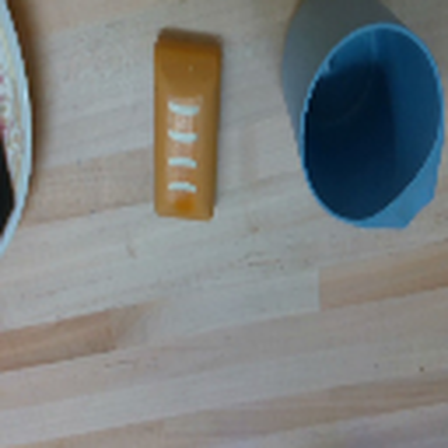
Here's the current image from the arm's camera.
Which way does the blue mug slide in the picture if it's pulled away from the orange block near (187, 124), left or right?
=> Right
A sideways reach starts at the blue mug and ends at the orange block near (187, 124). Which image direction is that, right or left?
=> Left
